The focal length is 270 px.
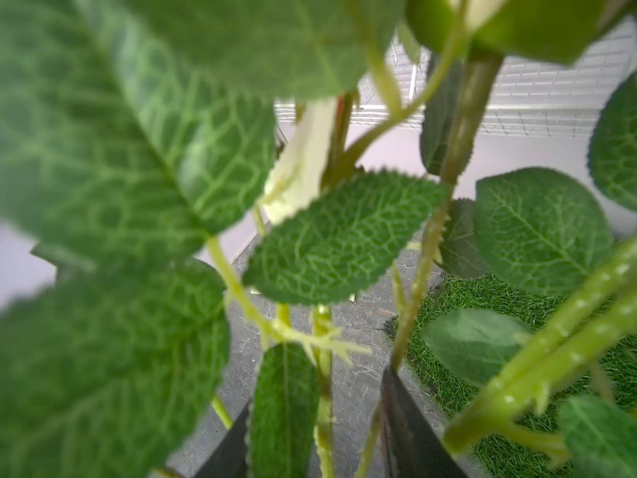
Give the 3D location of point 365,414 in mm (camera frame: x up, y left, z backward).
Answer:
(-221, -64, -366)

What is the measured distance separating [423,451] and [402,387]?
0.02 metres

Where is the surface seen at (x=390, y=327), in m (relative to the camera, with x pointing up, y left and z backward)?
(-0.127, -0.112, -0.412)

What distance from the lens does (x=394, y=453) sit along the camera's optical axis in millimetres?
75

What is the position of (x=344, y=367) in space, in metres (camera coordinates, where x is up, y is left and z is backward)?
(-0.183, -0.041, -0.414)

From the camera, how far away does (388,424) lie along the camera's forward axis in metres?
0.08

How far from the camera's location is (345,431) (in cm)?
36.3

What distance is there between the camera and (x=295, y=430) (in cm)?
7.5

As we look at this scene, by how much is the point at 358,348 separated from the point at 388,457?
34.3 centimetres

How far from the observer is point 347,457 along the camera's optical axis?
346mm

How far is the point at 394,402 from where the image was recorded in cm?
7.7

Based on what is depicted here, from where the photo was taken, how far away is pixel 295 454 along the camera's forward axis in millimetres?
72

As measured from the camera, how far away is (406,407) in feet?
0.24

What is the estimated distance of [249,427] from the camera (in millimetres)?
69
